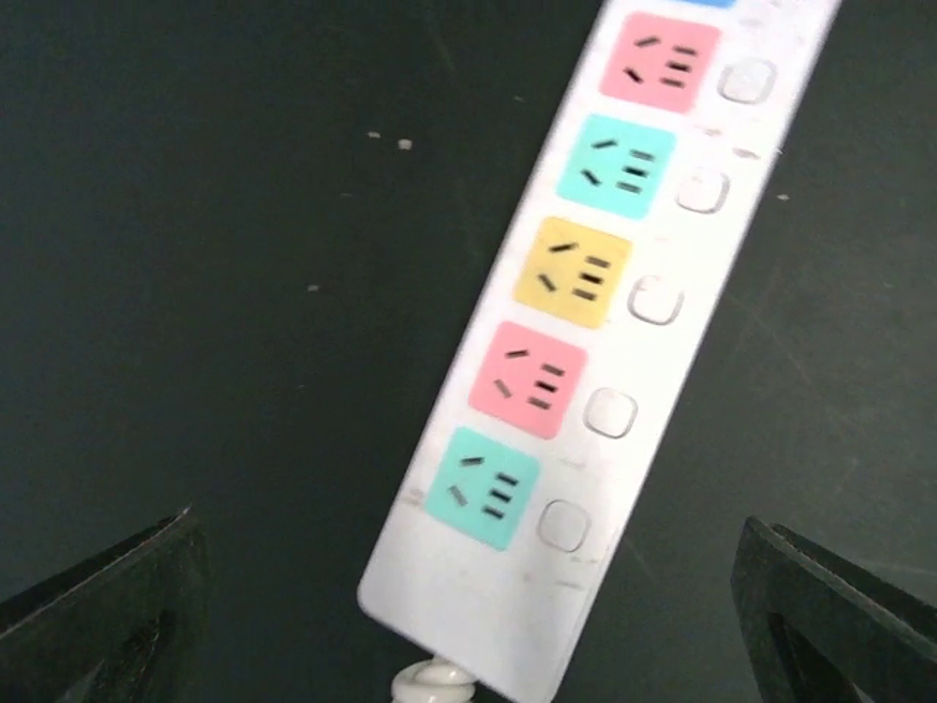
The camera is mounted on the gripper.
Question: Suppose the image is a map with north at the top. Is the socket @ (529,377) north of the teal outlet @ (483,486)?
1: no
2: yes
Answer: 2: yes

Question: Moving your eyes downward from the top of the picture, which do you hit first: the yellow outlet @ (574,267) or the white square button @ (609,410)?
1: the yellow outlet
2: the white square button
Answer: 1: the yellow outlet

